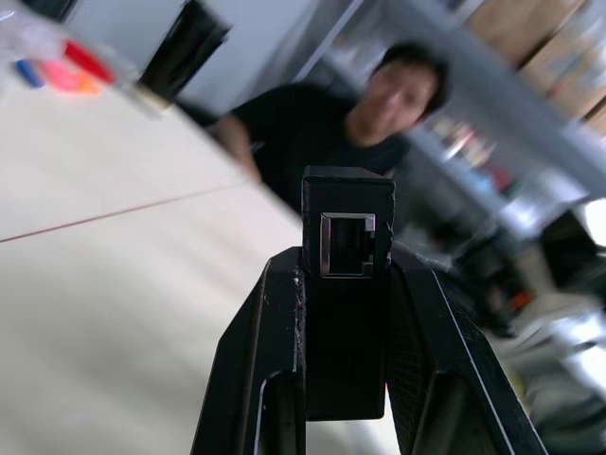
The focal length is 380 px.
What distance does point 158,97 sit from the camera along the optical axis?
2.023 feet

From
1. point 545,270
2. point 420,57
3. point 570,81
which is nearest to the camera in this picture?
point 545,270

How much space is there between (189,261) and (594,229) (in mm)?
297

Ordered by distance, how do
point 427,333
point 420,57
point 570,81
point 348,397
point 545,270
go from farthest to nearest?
point 570,81
point 420,57
point 545,270
point 348,397
point 427,333

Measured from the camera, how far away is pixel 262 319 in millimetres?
65

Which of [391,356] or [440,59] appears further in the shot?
[440,59]

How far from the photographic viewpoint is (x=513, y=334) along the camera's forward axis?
219mm

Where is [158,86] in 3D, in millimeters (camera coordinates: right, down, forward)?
(-236, -233, 604)

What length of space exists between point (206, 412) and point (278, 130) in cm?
91.4

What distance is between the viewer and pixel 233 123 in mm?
912

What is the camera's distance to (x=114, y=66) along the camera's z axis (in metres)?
0.637

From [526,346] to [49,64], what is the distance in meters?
0.518

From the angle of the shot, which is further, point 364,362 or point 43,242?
point 43,242

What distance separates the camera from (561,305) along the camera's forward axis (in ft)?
0.674

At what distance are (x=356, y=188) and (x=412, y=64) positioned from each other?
908mm

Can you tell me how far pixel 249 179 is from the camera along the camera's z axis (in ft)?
2.779

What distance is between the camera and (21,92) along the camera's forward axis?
0.352 metres

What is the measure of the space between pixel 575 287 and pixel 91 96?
55.2cm

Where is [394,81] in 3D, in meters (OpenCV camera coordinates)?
(0.214, -0.350, 0.874)

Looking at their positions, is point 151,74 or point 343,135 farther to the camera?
point 343,135

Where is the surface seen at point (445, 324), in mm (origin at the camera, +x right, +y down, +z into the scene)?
(25, 17, 64)

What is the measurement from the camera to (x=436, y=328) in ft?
0.209

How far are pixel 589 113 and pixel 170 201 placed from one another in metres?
1.426
